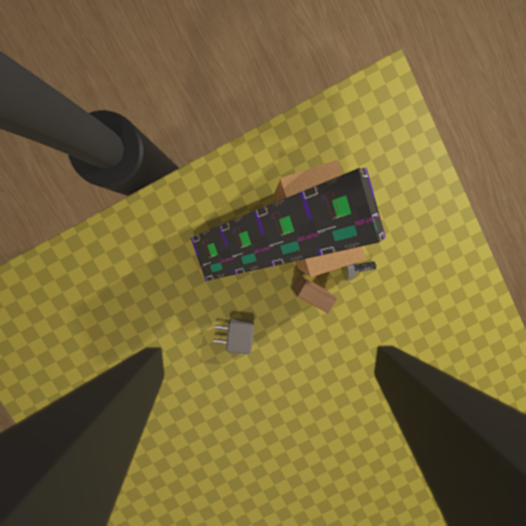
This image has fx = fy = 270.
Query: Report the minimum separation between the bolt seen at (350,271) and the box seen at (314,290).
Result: around 2.7 centimetres
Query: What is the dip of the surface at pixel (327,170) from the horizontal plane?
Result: around 0 degrees
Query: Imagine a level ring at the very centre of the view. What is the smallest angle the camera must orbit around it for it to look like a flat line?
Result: around 85 degrees
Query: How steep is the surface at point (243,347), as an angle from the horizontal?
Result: around 0 degrees
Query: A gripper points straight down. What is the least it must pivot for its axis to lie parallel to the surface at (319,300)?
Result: around 90 degrees
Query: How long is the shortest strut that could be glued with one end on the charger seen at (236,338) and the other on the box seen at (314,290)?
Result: around 6.7 centimetres
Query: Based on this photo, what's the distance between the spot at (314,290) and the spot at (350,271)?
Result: around 6.1 centimetres
